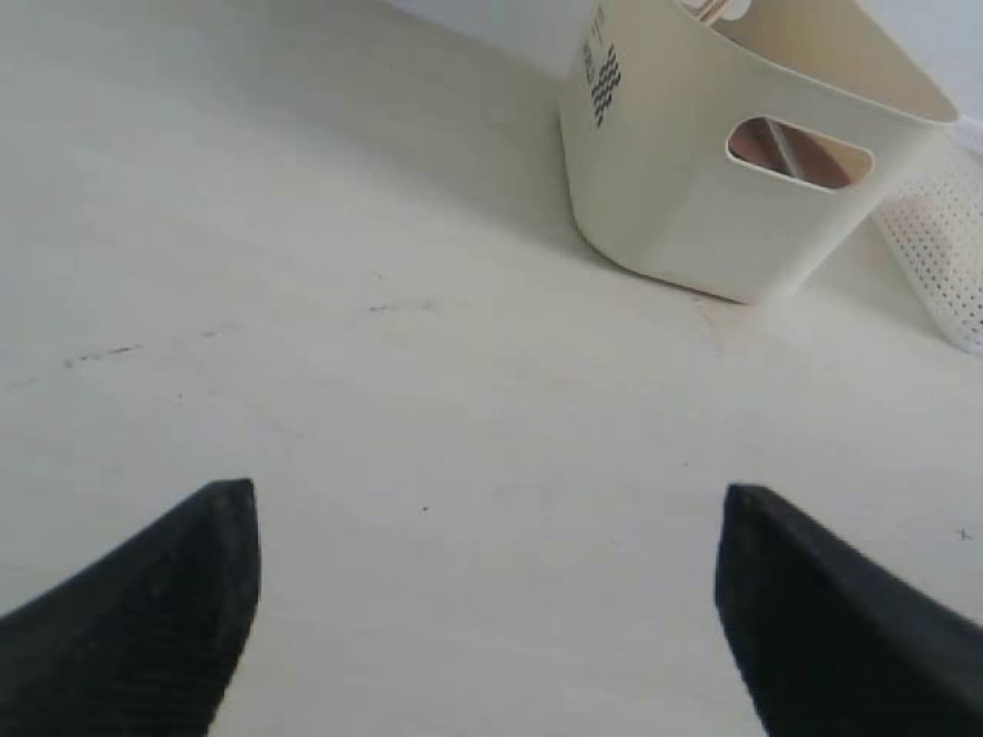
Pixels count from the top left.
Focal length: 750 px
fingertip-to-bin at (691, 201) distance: 12.9 in
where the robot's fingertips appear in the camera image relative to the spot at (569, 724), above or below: above
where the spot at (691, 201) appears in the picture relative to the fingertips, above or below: above
